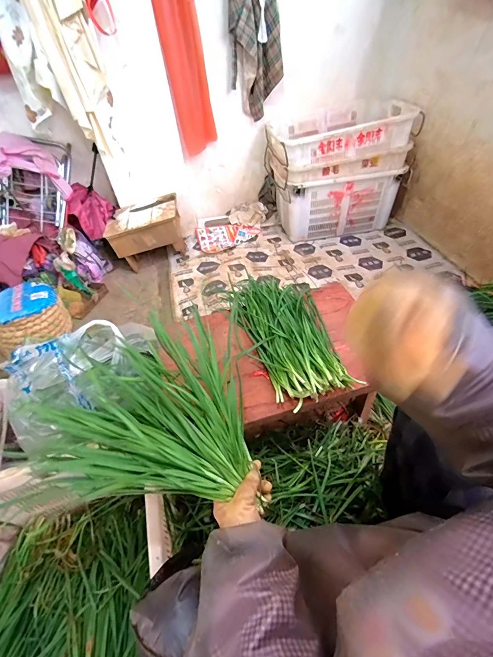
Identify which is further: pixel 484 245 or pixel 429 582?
pixel 484 245

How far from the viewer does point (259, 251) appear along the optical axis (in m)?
1.65

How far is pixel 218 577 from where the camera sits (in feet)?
1.25

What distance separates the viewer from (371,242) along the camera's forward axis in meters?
1.61

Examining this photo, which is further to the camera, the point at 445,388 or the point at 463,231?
the point at 463,231

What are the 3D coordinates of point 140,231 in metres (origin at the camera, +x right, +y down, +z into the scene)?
(-0.512, -0.468, 1.499)

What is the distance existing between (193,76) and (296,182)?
25.33 inches

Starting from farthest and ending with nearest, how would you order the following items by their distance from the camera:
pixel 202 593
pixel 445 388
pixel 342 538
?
pixel 342 538 > pixel 202 593 > pixel 445 388

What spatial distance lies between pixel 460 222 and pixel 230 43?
4.130 feet

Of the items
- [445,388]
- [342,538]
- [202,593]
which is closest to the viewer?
[445,388]

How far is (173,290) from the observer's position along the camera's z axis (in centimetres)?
150.9

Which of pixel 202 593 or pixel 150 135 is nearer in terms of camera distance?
pixel 202 593

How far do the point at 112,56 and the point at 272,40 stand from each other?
0.66 metres

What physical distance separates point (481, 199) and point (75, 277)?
1.79 metres

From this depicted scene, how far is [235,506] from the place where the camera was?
17.01 inches

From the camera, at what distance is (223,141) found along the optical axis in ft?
5.21

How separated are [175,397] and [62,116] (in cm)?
156.1

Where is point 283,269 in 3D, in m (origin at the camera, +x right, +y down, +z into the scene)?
(0.181, -0.292, 1.539)

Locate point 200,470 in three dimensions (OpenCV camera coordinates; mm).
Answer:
(-67, 207, 450)

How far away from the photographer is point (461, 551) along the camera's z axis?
0.855ft

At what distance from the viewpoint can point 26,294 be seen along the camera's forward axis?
1240 millimetres

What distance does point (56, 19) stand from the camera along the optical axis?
103.5cm

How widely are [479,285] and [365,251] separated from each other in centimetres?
50.7
